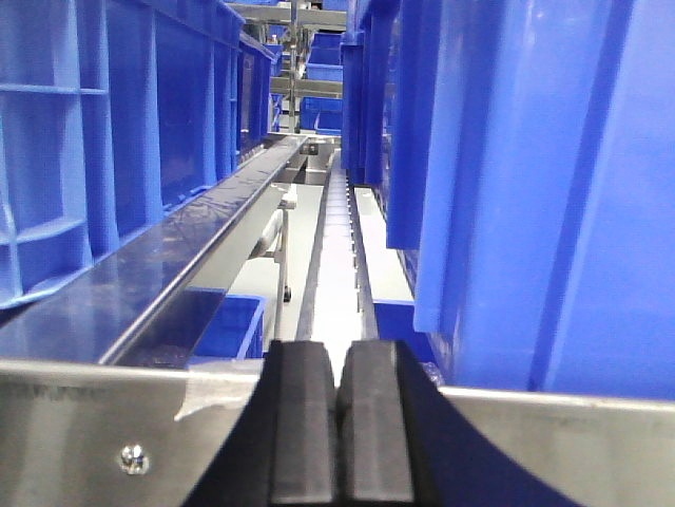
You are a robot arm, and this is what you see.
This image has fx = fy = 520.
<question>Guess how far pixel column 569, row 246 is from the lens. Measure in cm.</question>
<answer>It's roughly 17.0 centimeters from the lens.</answer>
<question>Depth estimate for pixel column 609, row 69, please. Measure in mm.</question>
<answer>151 millimeters from the camera.</answer>
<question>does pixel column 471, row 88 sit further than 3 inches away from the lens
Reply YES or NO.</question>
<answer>YES</answer>
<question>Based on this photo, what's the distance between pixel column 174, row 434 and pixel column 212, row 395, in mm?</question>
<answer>About 16 millimeters apart.</answer>
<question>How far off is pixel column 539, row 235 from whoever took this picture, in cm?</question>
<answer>17.1 centimeters from the camera.</answer>
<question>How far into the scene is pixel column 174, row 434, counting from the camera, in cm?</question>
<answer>It's about 17.1 centimeters away.</answer>
